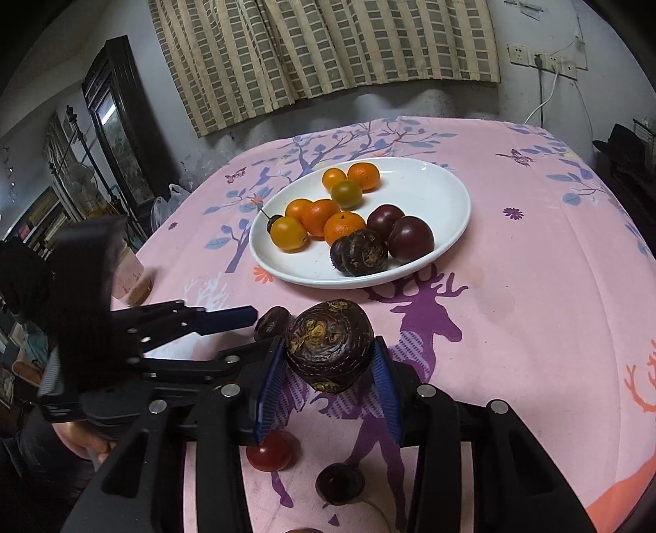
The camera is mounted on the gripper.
Of the point at 244,178 and the point at 322,356, the more distant from the viewpoint is the point at 244,178.
The depth of the point at 163,167 is 124.7 centimetres.
The point at 296,484 sits 12.7 centimetres from the camera.
Measured from the camera, the point at 443,353 is 16.2 centimetres away.
A string stretched from the point at 296,484 to the point at 322,356 would measure 10.9 centimetres.
The point at 374,473 sits 12.2 centimetres from the camera.
